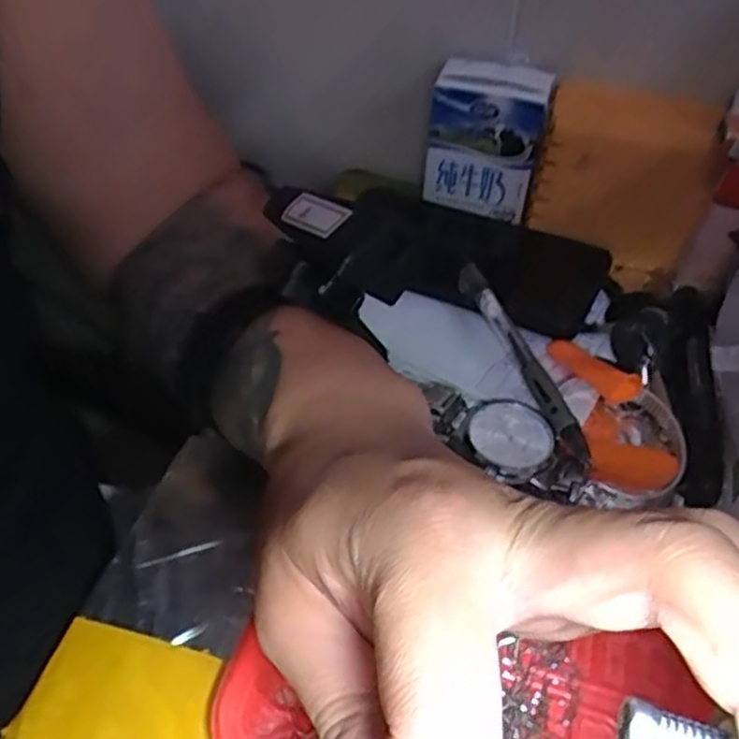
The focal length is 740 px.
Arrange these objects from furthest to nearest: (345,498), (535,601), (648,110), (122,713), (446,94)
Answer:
(648,110) > (446,94) > (122,713) > (345,498) > (535,601)

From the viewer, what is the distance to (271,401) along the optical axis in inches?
9.97

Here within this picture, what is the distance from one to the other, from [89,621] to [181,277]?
0.499ft

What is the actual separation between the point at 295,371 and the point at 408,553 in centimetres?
11.7

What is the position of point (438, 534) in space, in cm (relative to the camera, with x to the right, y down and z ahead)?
(1.4, 3.4, 15.5)

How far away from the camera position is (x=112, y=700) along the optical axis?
0.251 metres

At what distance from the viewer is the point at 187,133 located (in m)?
0.366

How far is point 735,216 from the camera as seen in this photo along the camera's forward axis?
0.424 metres

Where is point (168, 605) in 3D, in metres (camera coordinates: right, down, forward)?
(-0.075, 0.088, 0.276)

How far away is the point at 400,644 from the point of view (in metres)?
0.139

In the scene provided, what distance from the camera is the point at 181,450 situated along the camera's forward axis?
340 millimetres

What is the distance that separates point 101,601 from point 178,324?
4.60 inches

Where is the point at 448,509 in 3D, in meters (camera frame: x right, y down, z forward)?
(0.017, 0.030, 0.159)

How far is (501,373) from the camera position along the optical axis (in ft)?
1.254

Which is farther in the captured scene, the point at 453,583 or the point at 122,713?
the point at 122,713

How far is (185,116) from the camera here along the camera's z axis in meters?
0.368

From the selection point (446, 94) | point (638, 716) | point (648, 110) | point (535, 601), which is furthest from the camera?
point (648, 110)

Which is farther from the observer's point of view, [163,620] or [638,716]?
[163,620]

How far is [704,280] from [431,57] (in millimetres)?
215

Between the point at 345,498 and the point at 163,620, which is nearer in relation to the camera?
the point at 345,498

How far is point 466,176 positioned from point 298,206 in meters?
0.201

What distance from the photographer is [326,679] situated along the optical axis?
0.170 m

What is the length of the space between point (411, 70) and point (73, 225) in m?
0.250
